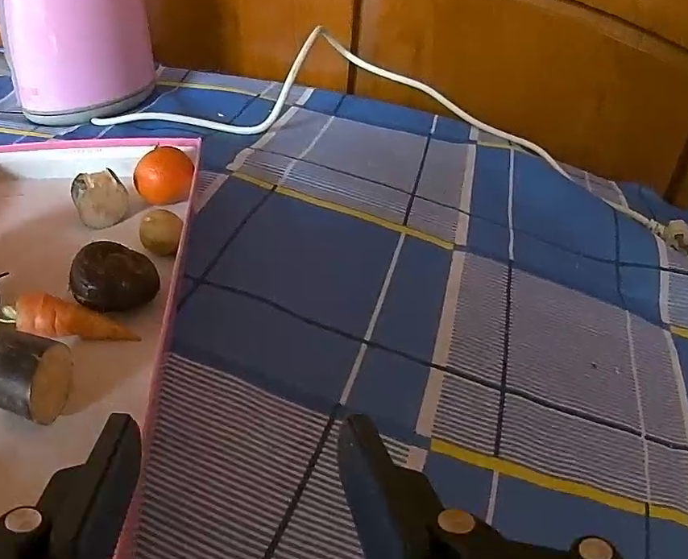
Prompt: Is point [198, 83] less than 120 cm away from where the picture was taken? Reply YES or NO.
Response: YES

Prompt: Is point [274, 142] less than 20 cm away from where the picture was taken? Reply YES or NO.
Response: NO

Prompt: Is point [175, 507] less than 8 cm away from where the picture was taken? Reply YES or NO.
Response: NO

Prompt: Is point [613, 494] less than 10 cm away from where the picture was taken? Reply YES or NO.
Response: NO

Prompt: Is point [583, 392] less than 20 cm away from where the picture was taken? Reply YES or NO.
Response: NO

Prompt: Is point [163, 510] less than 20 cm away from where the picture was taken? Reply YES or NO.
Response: YES

